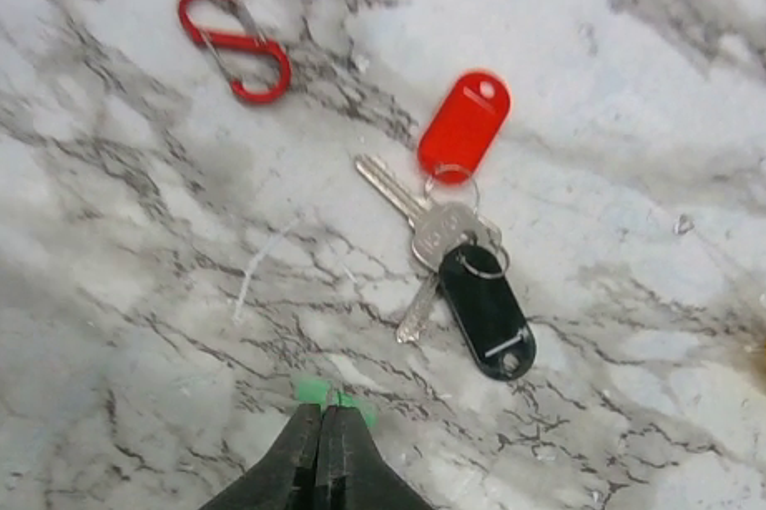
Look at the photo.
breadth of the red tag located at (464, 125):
0.9 in
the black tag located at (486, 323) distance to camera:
8.7 in
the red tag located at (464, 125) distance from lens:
9.1 in
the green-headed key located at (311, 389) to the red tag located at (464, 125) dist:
4.2 in
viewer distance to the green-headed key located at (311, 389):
8.5 in
